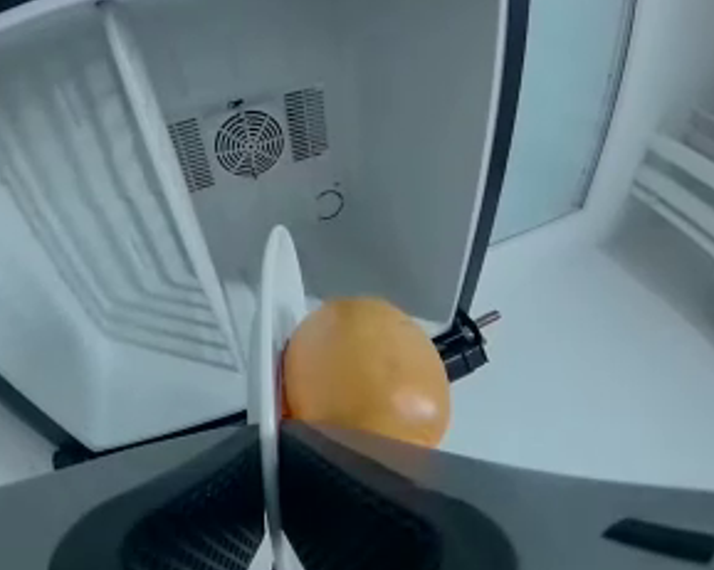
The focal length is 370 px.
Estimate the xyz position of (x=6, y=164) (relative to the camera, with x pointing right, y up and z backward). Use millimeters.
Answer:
(-319, 104, -236)

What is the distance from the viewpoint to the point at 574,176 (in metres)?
1.27

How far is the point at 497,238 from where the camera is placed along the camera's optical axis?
128.5cm

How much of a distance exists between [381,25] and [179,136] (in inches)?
9.13

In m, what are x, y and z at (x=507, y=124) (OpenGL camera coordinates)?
(0.115, 0.115, -0.258)

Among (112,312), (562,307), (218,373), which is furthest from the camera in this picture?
(562,307)

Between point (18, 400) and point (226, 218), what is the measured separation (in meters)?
0.30

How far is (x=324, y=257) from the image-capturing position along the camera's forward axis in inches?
19.41

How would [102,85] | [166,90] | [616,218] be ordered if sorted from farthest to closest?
1. [616,218]
2. [166,90]
3. [102,85]

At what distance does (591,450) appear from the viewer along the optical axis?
109.1cm

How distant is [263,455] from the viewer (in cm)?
10.4

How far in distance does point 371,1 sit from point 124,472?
0.38 m

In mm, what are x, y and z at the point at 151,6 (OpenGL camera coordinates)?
(-174, 248, -240)

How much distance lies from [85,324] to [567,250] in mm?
1715

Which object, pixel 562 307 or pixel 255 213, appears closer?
pixel 255 213

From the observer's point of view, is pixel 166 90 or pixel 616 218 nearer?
pixel 166 90

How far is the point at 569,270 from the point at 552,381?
55.6 cm

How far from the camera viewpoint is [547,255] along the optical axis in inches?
59.05

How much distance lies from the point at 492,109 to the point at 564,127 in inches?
41.99

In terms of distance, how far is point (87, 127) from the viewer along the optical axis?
281 millimetres

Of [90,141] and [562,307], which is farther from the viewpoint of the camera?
[562,307]

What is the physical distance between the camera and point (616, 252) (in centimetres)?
164.4

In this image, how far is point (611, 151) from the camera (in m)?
1.25
